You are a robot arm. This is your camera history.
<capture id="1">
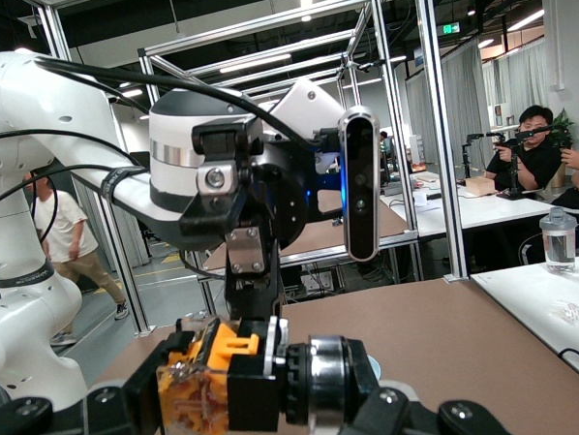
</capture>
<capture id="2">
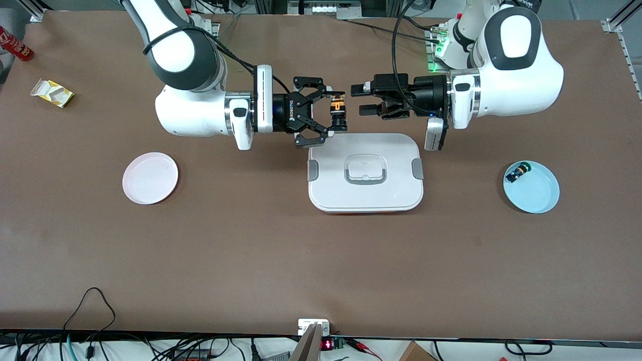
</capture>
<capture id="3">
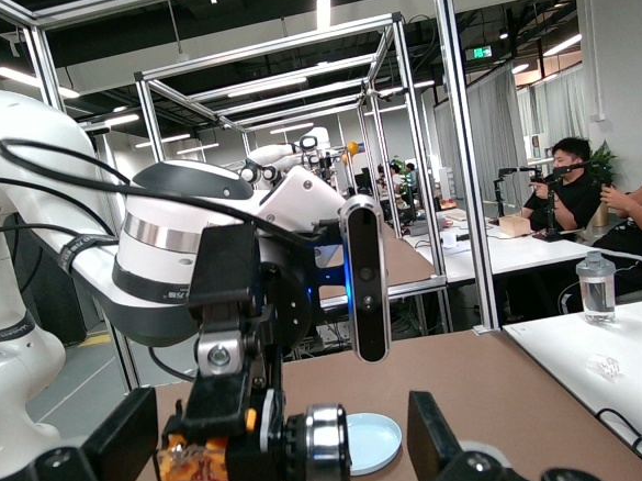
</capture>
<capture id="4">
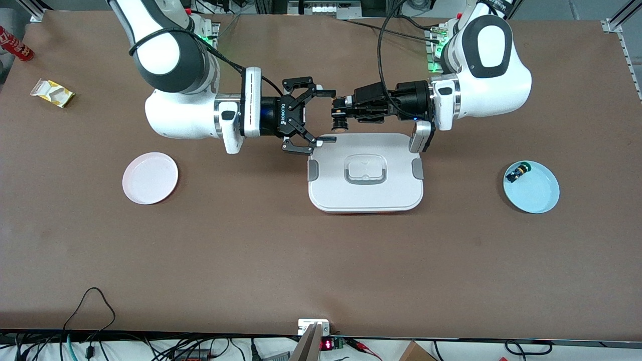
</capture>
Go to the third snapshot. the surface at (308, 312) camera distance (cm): 29
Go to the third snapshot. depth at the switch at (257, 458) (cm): 19
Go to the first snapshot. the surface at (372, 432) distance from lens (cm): 9
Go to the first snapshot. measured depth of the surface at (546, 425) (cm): 62
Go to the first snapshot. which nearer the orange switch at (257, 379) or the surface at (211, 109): orange switch at (257, 379)
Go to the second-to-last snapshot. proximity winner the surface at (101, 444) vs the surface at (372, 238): surface at (101, 444)
